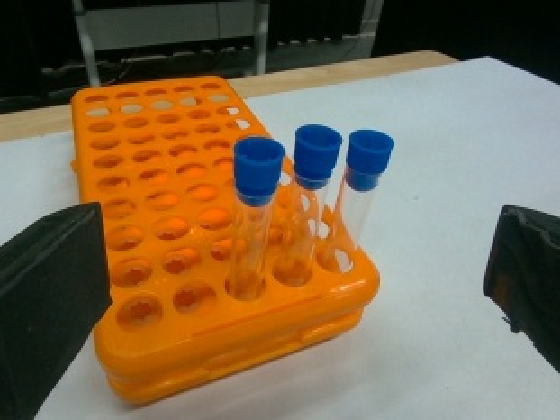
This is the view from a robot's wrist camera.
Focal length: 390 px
sensor-to-orange rack distance (cm) = 15.0
the blue cap at column 258, row 150 real width (cm) = 1.4
length (the blue cap at column 258, row 150) (cm) = 2.2
the blue-capped test tube at column 370, row 150 / the blue cap at column 258, row 150 distance (cm) = 4.2
the blue cap at column 258, row 150 range from camera (cm) = 12.7
